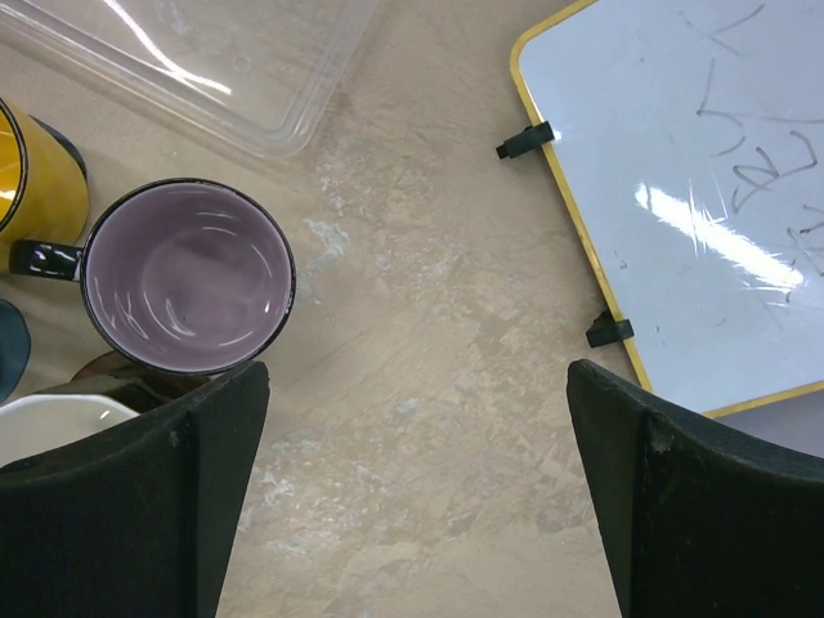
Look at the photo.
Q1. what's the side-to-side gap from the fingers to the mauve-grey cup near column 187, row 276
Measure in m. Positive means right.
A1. -0.138

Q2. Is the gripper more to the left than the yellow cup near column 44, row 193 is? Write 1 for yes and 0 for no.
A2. 0

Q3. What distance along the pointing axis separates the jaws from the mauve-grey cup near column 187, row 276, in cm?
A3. 12.5

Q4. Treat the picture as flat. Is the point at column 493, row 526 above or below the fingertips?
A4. below

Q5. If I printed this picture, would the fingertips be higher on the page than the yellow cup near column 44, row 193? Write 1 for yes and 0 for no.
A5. 0

